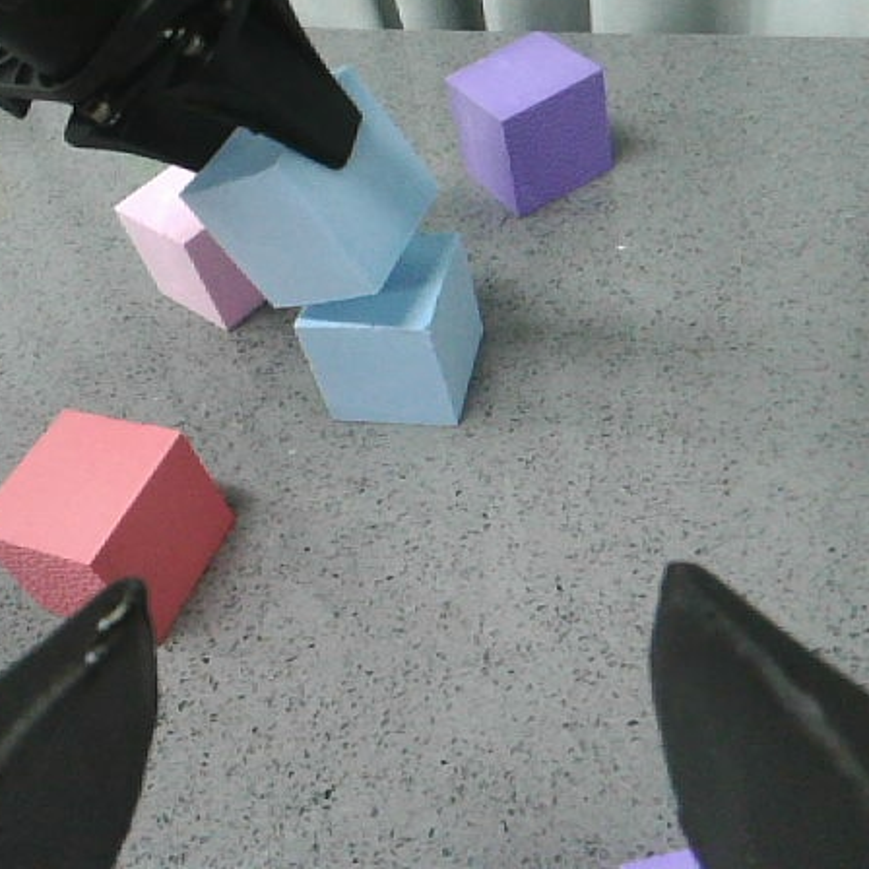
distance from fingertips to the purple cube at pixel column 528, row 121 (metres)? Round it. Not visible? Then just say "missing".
0.39 m
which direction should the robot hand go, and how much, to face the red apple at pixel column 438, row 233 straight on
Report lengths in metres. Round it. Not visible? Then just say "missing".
missing
